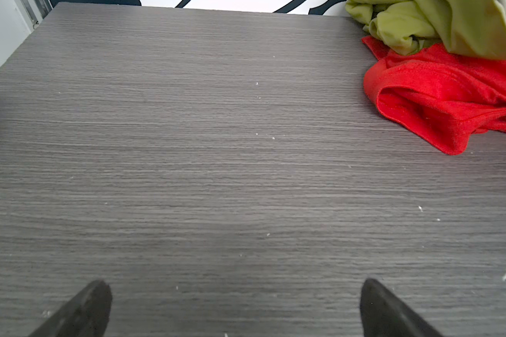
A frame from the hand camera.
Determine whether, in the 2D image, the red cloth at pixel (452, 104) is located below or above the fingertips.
above
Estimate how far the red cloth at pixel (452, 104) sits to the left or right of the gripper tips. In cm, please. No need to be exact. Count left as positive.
-19
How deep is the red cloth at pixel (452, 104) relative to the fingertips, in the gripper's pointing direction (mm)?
150
